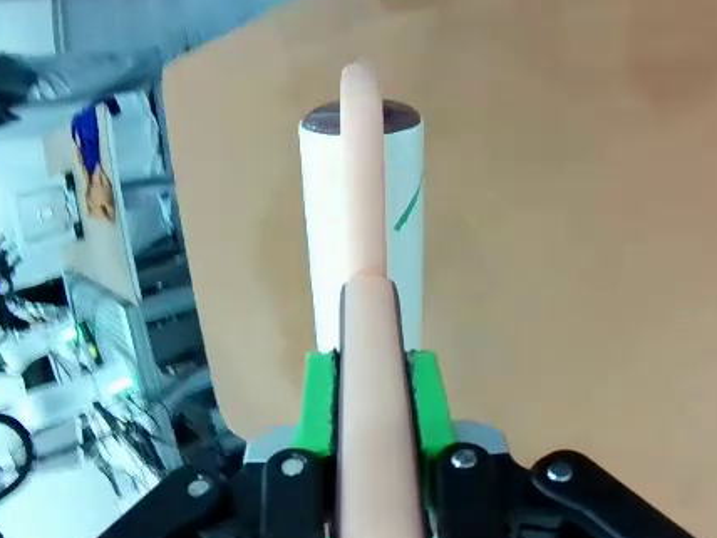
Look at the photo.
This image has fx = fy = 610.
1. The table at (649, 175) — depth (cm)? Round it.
about 34cm
